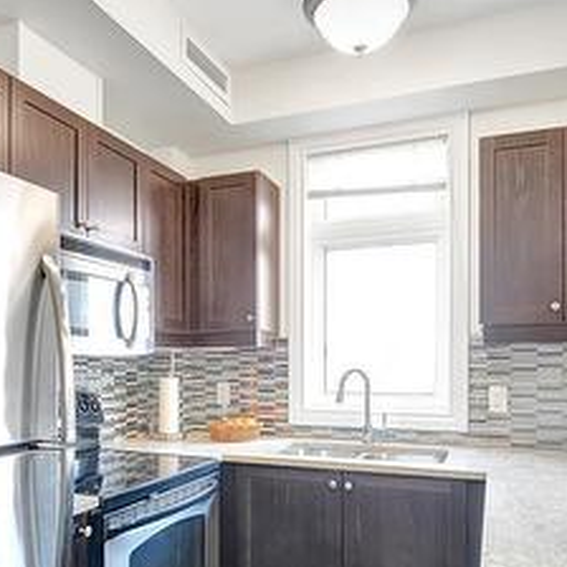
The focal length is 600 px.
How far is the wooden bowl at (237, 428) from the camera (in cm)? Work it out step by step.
Edge pixels: (208, 429), (260, 429)
Physical span ≈ 25.5 cm
Apparent span = 260 - 208 = 52 px
Depth = focal length · physical span / apparent span = 600 · 25.5 / 52 = 294.2 cm
